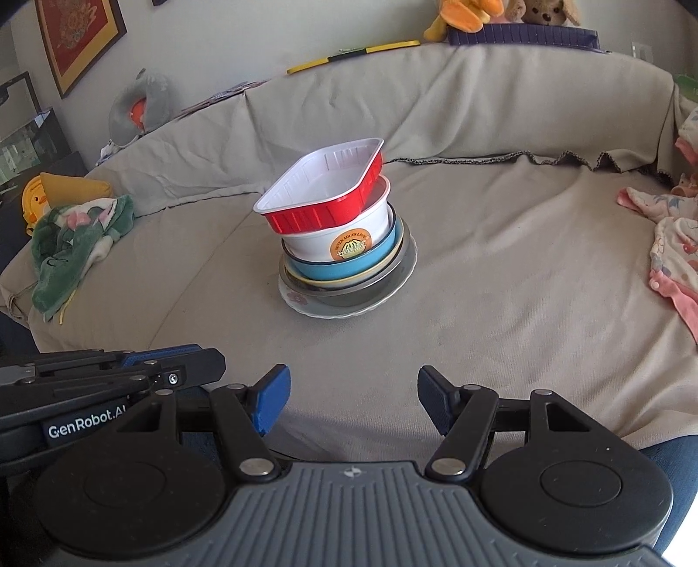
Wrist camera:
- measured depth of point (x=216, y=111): 76 centimetres
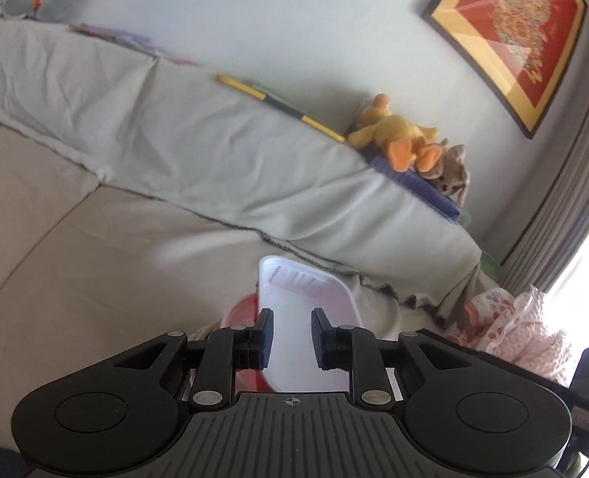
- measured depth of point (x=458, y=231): 80 centimetres
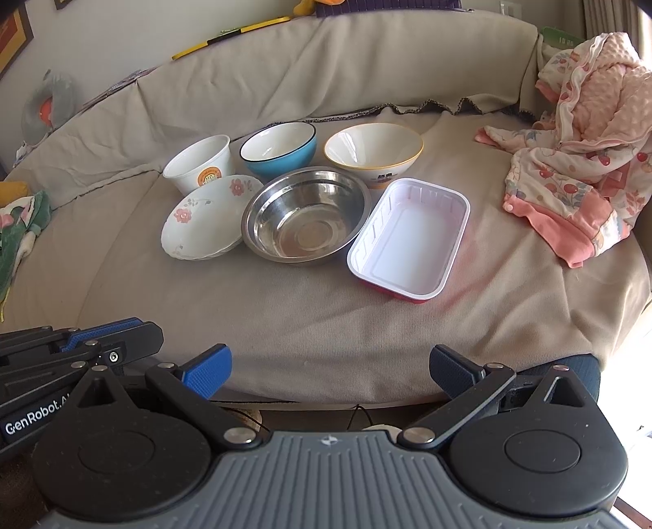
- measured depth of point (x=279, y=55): 59 centimetres
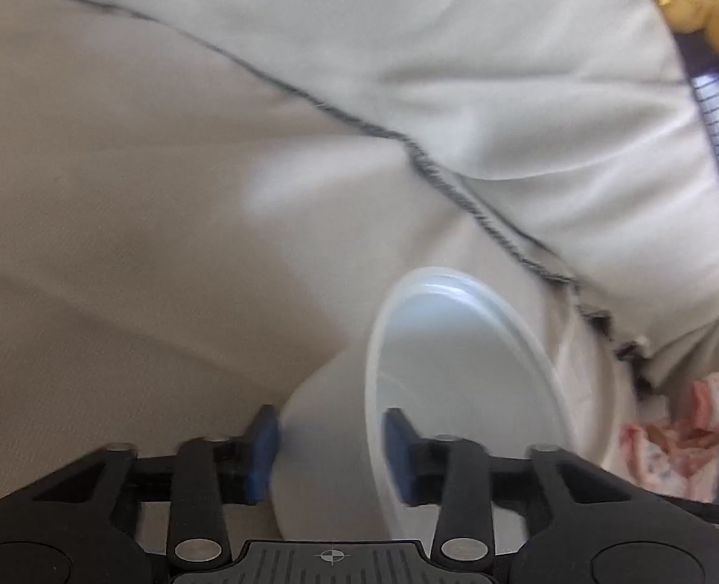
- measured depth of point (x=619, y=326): 60 centimetres
